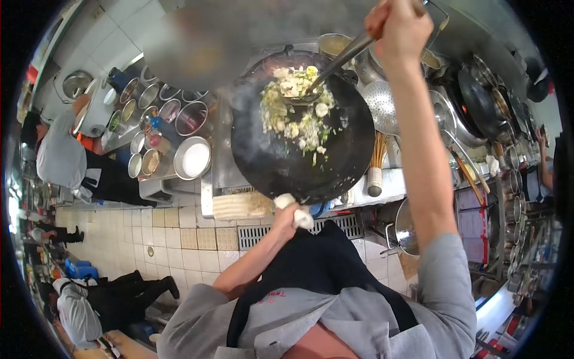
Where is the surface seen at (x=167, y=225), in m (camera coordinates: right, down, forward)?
(-1.160, 0.446, 1.484)

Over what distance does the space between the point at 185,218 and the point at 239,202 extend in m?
1.146

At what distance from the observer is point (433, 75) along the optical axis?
665 mm

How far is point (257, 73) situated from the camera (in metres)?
0.663

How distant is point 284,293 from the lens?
22.1 centimetres

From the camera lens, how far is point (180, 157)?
650 millimetres

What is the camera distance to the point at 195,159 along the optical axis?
64.1cm

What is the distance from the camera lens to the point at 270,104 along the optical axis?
0.590m

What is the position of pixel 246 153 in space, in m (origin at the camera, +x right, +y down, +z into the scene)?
(-0.126, -0.080, 0.561)

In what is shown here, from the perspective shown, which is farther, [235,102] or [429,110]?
[235,102]

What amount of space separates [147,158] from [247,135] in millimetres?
555

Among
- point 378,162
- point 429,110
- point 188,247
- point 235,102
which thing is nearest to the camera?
point 429,110

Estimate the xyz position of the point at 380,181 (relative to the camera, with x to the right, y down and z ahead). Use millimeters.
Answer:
(295, 7, 530)

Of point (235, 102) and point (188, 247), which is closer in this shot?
point (235, 102)

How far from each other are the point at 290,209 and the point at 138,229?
198.7 cm

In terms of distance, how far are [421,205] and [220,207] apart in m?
0.632

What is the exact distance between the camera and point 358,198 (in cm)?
55.9

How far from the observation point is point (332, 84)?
1.745 feet

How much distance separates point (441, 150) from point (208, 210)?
722 millimetres

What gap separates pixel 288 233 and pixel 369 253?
1.122m

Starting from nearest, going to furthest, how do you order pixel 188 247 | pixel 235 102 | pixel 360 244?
pixel 235 102 < pixel 360 244 < pixel 188 247

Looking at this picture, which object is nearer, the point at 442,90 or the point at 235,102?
the point at 235,102

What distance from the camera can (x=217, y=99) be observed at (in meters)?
0.762
